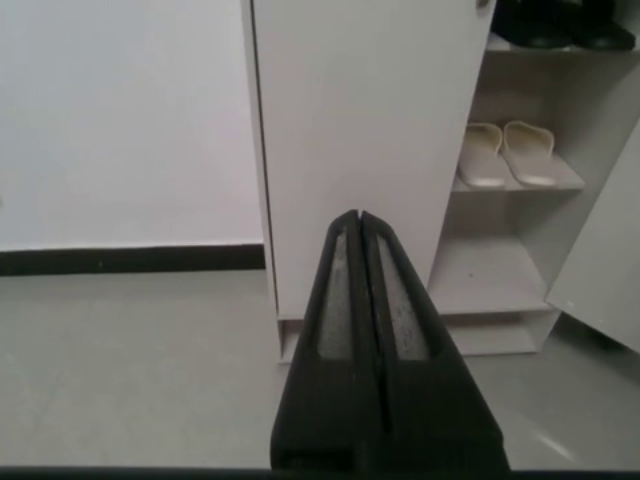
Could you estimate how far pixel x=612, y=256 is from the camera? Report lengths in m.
0.608 meters
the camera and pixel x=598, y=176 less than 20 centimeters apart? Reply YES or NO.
NO
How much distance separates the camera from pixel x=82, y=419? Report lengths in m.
0.709 meters
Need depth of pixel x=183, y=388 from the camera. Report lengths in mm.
750 millimeters
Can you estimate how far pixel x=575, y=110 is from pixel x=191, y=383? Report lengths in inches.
30.1 inches
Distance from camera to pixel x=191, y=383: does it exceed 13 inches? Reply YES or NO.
YES
